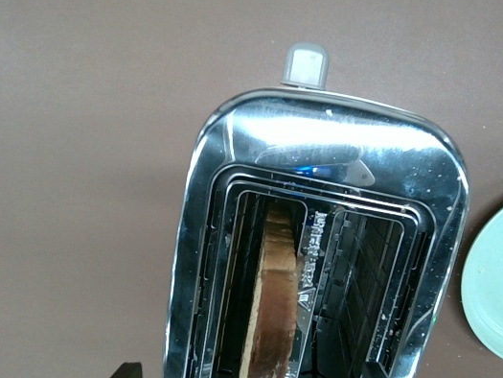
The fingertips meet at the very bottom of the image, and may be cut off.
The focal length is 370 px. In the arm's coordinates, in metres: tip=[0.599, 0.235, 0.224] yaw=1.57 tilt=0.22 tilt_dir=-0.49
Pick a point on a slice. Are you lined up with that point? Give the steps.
Slice: pixel (268, 342)
Where the gripper would land: (255, 365)
Gap right in the picture ≈ 0.006 m
Gap up in the picture ≈ 0.010 m
Picture right, in the arm's axes = (cos(yaw), sin(yaw)) = (cos(1.57), sin(1.57)) = (0.001, 1.000)
Picture up, in the arm's axes = (-sin(yaw), cos(yaw)) = (-1.000, 0.001)
Move = gap right × picture right + gap up × picture up = 0.006 × (0.001, 1.000) + 0.010 × (-1.000, 0.001) = (-0.010, 0.006) m
Goal = tip + move = (0.599, 0.235) + (-0.010, 0.006) = (0.589, 0.241) m
Length of the move = √((-0.010)² + 0.006²) = 0.012 m
Lined up (within 0.02 m)? 0.012 < 0.02, so yes
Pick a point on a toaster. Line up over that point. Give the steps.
Toaster: pixel (368, 179)
Where the gripper would land: (255, 365)
Gap right in the picture ≈ 0.053 m
Gap up in the picture ≈ 0.077 m
Picture right, in the arm's axes = (cos(yaw), sin(yaw)) = (cos(1.57), sin(1.57)) = (0.001, 1.000)
Picture up, in the arm's axes = (-sin(yaw), cos(yaw)) = (-1.000, 0.001)
Move = gap right × picture right + gap up × picture up = 0.053 × (0.001, 1.000) + 0.077 × (-1.000, 0.001) = (-0.077, 0.053) m
Goal = tip + move = (0.599, 0.235) + (-0.077, 0.053) = (0.522, 0.288) m
Length of the move = √((-0.077)² + 0.053²) = 0.093 m
Lined up before moving (within 0.02 m)? 0.093 ≥ 0.02, so no
